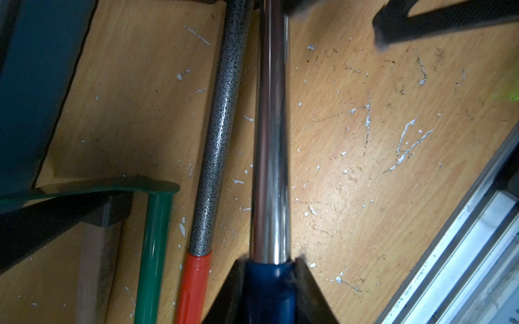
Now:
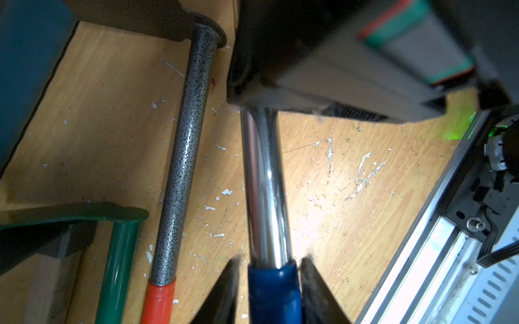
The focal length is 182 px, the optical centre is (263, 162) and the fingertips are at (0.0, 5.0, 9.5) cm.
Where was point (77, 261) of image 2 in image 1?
[118, 232]
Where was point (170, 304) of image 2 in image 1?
[207, 274]
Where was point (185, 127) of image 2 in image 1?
[221, 97]
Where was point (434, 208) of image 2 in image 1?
[491, 181]
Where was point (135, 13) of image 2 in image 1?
out of view
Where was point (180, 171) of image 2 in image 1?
[217, 143]
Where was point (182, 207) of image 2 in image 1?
[219, 181]
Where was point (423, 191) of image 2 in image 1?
[478, 162]
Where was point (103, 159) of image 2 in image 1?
[134, 134]
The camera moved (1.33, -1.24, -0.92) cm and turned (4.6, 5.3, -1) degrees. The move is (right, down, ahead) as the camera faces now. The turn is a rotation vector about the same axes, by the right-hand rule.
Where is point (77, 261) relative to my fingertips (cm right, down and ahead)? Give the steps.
In image 1: (118, 232)
Lens distortion: small
Without the rotation = (118, 232) rotated by (-4.6, -5.3, 1) degrees = (80, 253)
Parallax in y = 253 − 261 = -8 px, too small to triangulate
Depth ≈ 18.1 cm
Right of the camera ≈ -18.6 cm
Down from the camera ≈ 9.2 cm
Offset = (right, down, depth) − fingertips = (-18.6, 9.2, 18.1) − (0.0, 5.0, 9.5) = (-18.6, 4.2, 8.6) cm
Between the fingers? no
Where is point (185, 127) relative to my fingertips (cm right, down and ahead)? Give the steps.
In image 1: (221, 97)
Lens distortion: small, but non-square pixels can throw off triangulation
Depth ≈ 16.7 cm
Right of the camera ≈ -7.2 cm
Down from the camera ≈ -3.0 cm
Offset = (right, down, depth) − fingertips = (-7.2, -3.0, 16.7) − (0.0, 5.0, 9.5) = (-7.2, -8.0, 7.2) cm
Between the fingers? no
